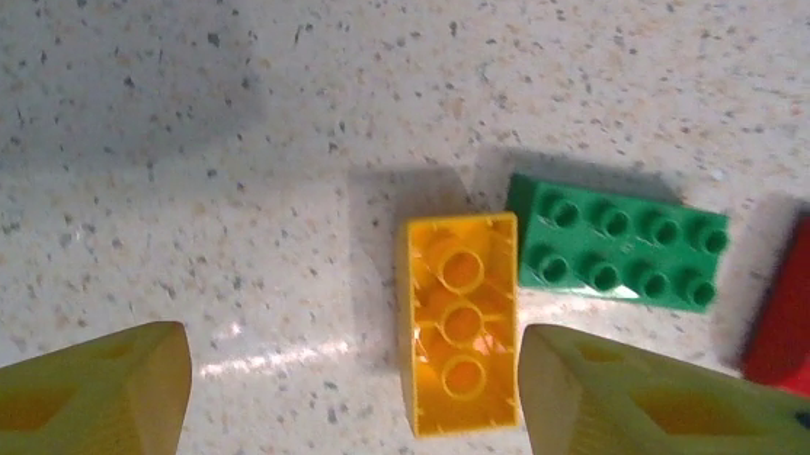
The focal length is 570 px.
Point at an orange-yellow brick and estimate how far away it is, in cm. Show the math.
Location: (461, 321)
Opposite edges: (457, 217), (459, 432)
Span in pixels = sqrt((459 - 457)^2 + (432 - 217)^2) = 215 px
Actual span ≈ 6.3 cm
Distance = focal length * actual span / span in pixels = 570 * 6.3 / 215 = 16.7 cm
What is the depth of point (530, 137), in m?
0.181
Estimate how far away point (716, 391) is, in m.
0.067
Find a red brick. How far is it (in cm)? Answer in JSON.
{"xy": [786, 307], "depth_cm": 18.7}
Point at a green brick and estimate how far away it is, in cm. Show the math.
Location: (620, 242)
Opposite edges: (603, 296), (623, 194)
Span in pixels = sqrt((623 - 603)^2 + (296 - 194)^2) = 104 px
Actual span ≈ 3.0 cm
Distance = focal length * actual span / span in pixels = 570 * 3.0 / 104 = 16.4 cm
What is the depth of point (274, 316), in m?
0.176
